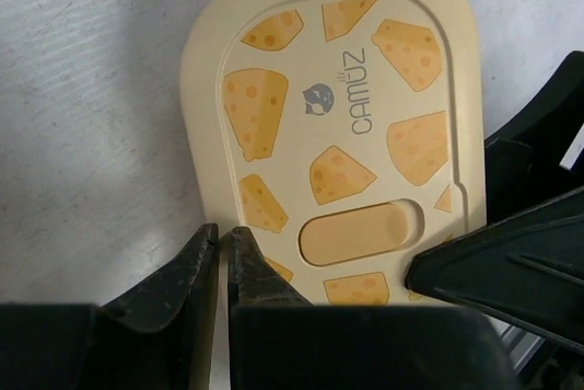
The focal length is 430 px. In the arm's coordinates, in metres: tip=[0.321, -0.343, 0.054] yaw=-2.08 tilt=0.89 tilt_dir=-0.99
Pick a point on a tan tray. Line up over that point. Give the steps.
Tan tray: pixel (331, 85)
Going straight down, the gripper lands at: (223, 235)
Offset right in the image ≈ 0.032 m
Offset up in the image ≈ 0.051 m
Image right, in the arm's axes = (cos(yaw), sin(yaw)) = (cos(-2.08), sin(-2.08)) = (-0.487, -0.873)
Image up, in the arm's axes = (-sin(yaw), cos(yaw)) = (0.873, -0.487)
Move = offset right × image right + offset up × image up = 0.032 × (-0.487, -0.873) + 0.051 × (0.873, -0.487) = (0.029, -0.053) m
Goal = tip + move = (0.321, -0.343) + (0.029, -0.053) = (0.350, -0.396) m
Distance to move = √(0.029² + (-0.053)²) = 0.060 m
Lined up before moving (within 0.02 m)? 0.060 ≥ 0.02, so no
